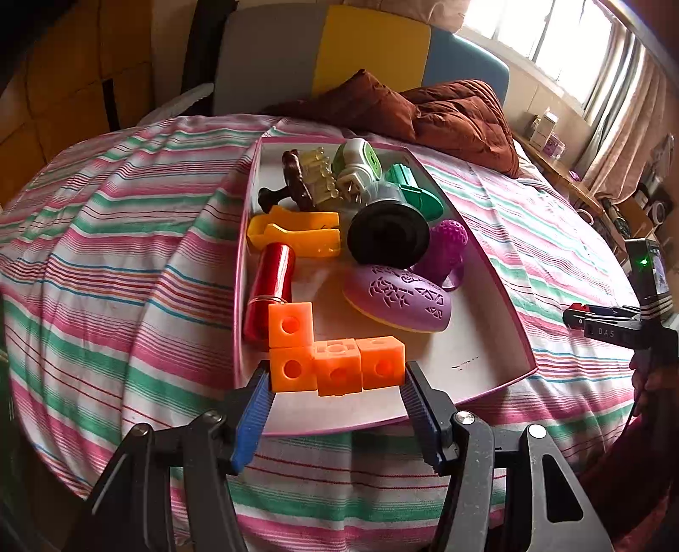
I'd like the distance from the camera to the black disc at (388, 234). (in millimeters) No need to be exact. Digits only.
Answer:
175
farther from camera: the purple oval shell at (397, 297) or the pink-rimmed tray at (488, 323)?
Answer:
pink-rimmed tray
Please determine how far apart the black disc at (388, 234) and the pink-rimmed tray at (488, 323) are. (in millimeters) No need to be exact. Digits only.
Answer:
109
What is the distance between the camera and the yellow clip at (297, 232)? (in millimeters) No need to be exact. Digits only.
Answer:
173
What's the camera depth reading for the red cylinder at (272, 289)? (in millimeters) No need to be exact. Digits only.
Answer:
148
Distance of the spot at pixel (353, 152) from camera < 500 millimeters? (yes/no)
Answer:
Yes
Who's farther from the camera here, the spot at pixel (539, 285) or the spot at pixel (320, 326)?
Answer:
spot at pixel (539, 285)
